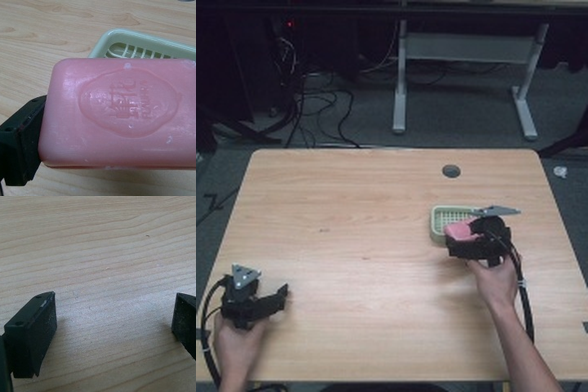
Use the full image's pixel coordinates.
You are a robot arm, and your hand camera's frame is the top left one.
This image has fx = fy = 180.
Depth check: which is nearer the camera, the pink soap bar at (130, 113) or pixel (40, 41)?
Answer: the pink soap bar at (130, 113)
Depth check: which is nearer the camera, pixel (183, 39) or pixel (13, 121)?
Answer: pixel (13, 121)
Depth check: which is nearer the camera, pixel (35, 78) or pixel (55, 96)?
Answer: pixel (55, 96)
